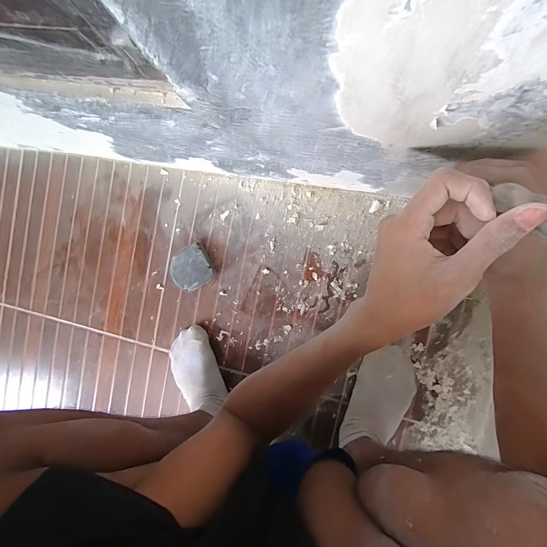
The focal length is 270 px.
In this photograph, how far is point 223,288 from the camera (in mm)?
539

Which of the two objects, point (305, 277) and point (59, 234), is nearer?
point (305, 277)

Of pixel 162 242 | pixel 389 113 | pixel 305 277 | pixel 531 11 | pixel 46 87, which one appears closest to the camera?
pixel 531 11

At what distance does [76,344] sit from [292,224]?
0.56 metres

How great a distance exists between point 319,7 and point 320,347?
0.792 feet

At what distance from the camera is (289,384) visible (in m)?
0.28

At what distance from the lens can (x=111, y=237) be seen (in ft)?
1.94

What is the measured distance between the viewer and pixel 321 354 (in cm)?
25.3

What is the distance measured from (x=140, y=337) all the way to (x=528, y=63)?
2.207 feet

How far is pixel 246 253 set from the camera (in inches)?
20.82

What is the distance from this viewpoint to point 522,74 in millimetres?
169

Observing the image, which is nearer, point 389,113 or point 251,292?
point 389,113

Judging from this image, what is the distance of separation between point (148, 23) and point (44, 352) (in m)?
0.74

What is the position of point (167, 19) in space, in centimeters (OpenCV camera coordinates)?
(-6.6, -15.7, 16.5)

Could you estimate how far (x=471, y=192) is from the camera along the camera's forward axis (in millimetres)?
171

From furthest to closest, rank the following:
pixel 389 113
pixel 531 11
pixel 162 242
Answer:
1. pixel 162 242
2. pixel 389 113
3. pixel 531 11

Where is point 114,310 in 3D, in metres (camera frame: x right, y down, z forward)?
(-0.357, 0.083, 0.597)

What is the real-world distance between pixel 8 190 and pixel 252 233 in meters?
0.62

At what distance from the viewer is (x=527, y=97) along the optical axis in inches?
7.33

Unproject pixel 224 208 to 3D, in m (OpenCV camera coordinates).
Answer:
(-0.097, -0.129, 0.533)

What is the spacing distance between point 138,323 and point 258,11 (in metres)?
0.58

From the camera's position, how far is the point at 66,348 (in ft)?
2.05

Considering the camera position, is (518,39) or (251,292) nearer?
(518,39)
